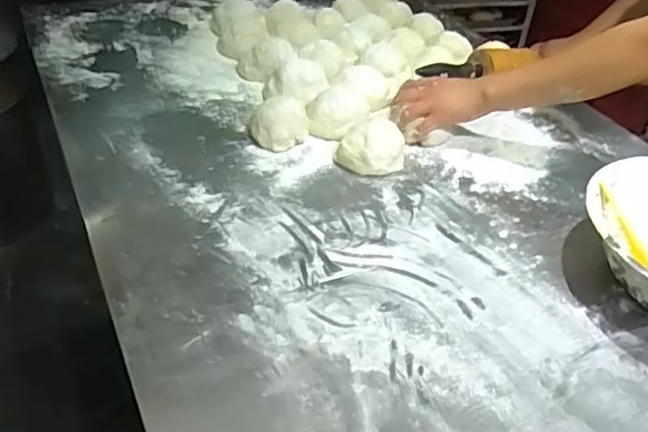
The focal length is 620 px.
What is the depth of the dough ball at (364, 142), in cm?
83.1
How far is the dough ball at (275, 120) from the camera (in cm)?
85.6
